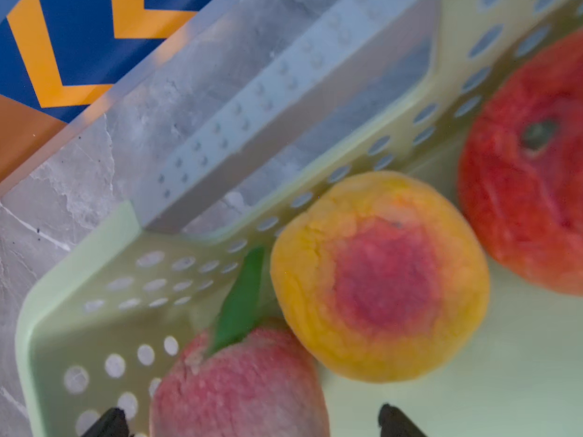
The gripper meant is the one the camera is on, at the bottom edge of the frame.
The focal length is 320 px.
Q: Which side of the fingers is the peach at (241, 429) on, and how far over? Give it in centimetres.
A: Left by 0.4 cm
Q: Please tell me the depth of the peach at (241, 429) as seen from the camera. Give it in centimetres.
A: 9.0 cm
